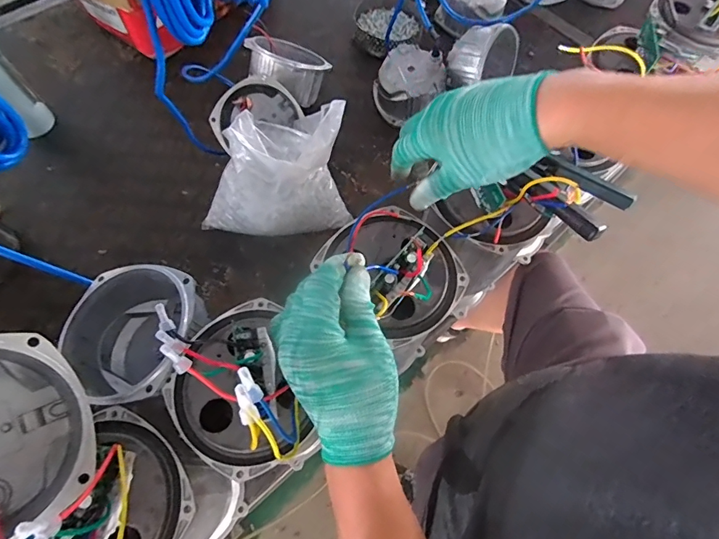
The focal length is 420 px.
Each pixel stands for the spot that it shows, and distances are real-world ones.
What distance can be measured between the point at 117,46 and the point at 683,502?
1063mm

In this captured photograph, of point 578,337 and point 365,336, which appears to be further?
point 578,337

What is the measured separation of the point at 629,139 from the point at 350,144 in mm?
525

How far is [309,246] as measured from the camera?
680 mm

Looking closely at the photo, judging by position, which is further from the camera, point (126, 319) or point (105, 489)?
point (126, 319)

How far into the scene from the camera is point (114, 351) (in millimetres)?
440

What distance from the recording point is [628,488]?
8.99 inches

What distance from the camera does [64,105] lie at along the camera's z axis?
786mm

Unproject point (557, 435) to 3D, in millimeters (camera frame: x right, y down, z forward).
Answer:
(144, 120, 306)

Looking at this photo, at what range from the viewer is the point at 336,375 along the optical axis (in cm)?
28.4

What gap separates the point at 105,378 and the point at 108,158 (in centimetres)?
47.7

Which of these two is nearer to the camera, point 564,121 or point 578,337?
point 564,121

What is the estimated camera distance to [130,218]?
2.273 ft

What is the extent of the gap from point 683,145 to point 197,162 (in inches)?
26.64

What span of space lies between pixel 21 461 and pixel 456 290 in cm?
38.6

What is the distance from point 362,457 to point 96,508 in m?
0.203

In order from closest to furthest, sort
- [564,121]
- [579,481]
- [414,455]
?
1. [579,481]
2. [564,121]
3. [414,455]

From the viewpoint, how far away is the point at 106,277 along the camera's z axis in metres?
0.429

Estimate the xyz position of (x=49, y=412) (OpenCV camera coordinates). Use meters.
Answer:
(-0.251, 0.115, 0.340)

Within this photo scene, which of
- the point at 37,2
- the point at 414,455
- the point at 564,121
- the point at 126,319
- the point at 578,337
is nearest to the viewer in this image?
the point at 564,121

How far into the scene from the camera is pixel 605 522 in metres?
0.224

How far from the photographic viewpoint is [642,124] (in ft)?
0.921

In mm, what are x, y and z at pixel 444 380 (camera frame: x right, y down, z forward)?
(283, 366, 1392)
